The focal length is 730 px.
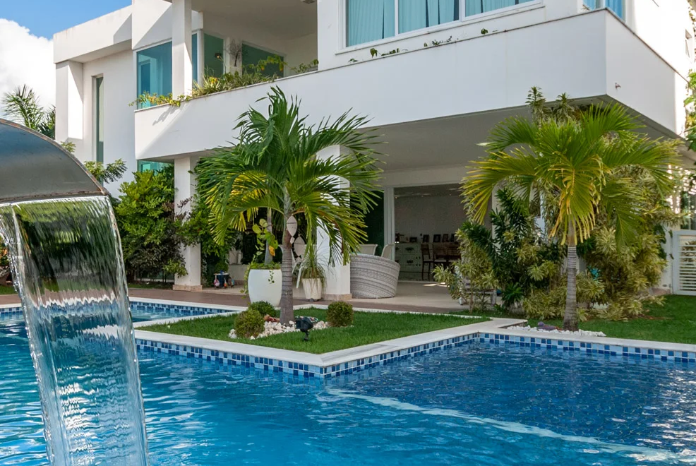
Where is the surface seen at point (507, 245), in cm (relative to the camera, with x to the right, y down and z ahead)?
(242, 17, 1114)

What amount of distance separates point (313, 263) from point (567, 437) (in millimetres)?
5820

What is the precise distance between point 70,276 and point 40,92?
27286 mm

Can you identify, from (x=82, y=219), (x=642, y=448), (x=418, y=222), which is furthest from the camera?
(x=418, y=222)

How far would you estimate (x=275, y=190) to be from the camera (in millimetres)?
9349

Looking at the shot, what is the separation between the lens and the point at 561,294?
10.3m

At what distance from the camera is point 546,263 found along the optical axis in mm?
10411

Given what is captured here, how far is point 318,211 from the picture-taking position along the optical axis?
30.4 feet

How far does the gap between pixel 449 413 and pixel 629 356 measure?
10.6ft

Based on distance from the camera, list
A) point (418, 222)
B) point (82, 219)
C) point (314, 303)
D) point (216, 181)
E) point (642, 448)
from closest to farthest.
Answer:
point (82, 219) < point (642, 448) < point (216, 181) < point (314, 303) < point (418, 222)

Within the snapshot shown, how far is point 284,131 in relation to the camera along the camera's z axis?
909cm

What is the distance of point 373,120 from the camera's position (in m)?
12.0

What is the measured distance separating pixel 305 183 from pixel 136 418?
591cm

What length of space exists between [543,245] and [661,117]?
3767 millimetres

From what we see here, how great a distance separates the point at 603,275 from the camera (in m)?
10.7

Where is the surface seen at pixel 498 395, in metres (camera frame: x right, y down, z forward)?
(1.38, 1.47, 6.82)

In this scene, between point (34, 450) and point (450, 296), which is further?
point (450, 296)

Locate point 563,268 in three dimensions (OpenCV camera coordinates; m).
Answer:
(3.07, 0.49, 10.47)

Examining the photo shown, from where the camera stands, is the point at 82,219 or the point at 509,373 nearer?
the point at 82,219

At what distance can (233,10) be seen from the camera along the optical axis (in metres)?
17.4

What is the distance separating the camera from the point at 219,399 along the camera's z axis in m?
6.94

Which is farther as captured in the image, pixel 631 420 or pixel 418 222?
pixel 418 222

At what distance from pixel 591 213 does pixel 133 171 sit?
1464 cm
